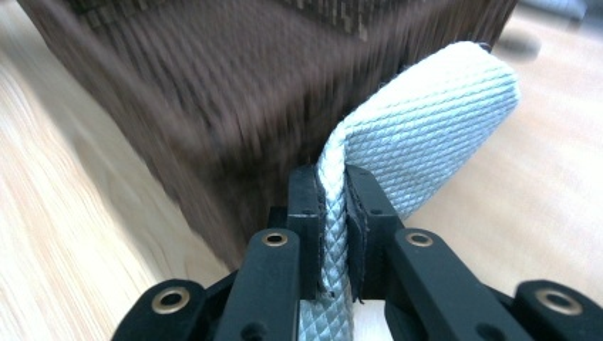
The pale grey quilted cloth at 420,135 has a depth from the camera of 117 millimeters.
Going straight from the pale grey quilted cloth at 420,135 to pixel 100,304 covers 184 millimeters.
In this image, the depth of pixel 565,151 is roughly 234 millimeters.
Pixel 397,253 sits 68 millimeters from the camera.
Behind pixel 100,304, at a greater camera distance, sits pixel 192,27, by 174 millimeters.
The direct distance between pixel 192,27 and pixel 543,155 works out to 355 millimeters.
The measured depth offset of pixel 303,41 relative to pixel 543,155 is 88 millimeters.
